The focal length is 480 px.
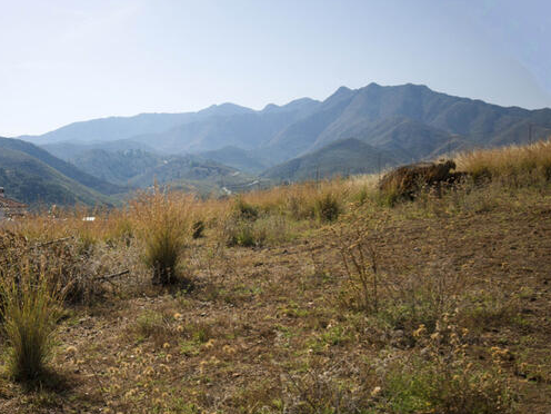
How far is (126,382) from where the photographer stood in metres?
2.94

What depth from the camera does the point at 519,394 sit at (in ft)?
9.36

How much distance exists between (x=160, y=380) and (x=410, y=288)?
2282 mm

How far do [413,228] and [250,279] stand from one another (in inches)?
103

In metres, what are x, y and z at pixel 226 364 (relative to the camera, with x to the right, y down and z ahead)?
(-0.36, 1.14, 3.46)

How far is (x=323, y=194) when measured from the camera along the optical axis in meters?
10.5

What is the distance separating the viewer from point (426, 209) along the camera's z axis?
8448 mm

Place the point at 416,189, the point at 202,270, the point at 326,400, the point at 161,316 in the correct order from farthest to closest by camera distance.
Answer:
1. the point at 416,189
2. the point at 202,270
3. the point at 161,316
4. the point at 326,400

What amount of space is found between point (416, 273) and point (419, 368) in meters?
1.86

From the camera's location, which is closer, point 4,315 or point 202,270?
point 4,315

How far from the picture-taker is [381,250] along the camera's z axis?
19.9 ft

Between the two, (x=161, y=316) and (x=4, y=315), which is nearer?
(x=4, y=315)

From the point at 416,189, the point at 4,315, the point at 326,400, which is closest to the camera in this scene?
the point at 326,400

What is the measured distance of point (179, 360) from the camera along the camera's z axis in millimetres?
3560

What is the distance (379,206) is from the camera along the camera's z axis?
31.6 feet

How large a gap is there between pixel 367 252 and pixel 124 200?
4.38m

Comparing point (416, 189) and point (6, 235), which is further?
point (416, 189)

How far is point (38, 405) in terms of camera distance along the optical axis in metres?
2.90

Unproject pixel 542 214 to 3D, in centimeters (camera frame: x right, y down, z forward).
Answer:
(333, 10, 666)

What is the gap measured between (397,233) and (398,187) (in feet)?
11.4

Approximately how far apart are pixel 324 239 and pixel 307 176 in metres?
7.22

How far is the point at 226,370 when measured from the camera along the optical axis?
3363mm

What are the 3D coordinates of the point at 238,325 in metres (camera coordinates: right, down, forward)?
(-0.34, 1.05, 4.27)
